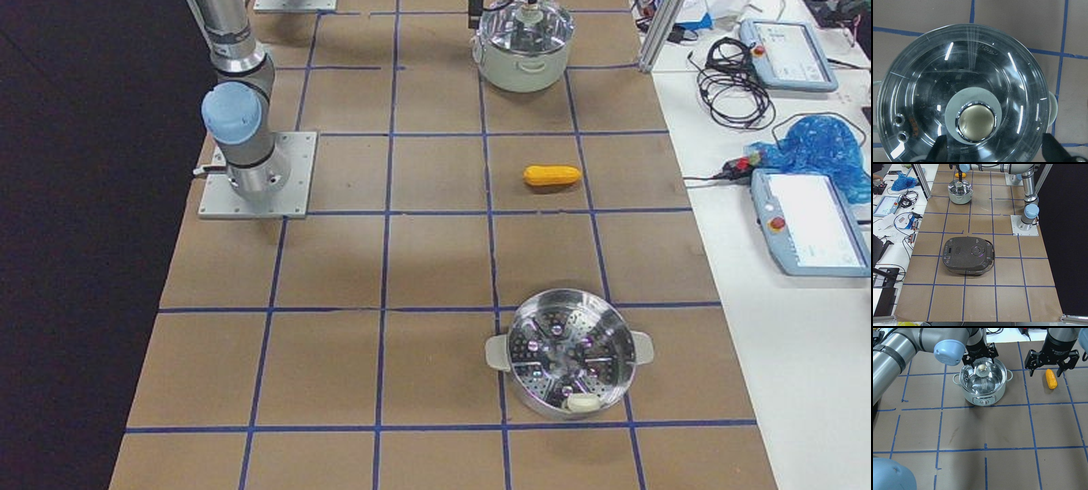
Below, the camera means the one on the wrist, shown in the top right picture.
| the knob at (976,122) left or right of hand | left |
